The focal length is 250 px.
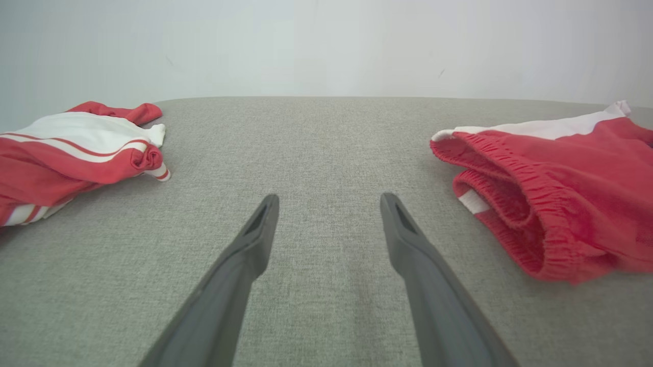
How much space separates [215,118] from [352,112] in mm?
185

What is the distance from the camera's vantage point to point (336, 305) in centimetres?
14.8

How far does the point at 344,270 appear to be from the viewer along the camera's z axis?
0.534ft

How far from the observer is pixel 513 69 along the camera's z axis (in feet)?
1.781

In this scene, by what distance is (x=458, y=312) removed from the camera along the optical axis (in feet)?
0.201

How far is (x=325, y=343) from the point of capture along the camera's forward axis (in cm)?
13.5

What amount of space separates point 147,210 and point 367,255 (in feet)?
0.593

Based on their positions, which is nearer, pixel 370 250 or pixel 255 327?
pixel 255 327

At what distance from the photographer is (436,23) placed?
1.613ft

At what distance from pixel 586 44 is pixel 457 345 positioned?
786 mm

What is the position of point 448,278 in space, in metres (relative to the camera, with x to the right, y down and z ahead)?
(0.034, 0.024, 0.069)

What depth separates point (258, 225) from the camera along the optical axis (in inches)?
3.60

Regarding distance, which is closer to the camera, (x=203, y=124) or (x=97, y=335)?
(x=97, y=335)

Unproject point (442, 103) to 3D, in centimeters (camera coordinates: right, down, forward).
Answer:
(17.0, -13.6, 36.5)

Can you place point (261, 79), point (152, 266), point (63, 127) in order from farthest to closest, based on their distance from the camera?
point (261, 79) → point (63, 127) → point (152, 266)

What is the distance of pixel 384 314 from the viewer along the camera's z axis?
0.145 metres

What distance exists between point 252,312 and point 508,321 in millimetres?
151

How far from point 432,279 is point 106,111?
42.2cm

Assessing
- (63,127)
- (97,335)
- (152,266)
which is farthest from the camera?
(63,127)

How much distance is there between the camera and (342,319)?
0.469 feet

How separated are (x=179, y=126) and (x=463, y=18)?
22.22 inches

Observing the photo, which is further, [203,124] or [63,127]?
[203,124]

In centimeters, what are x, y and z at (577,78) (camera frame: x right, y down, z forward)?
(58.6, -27.3, 55.0)
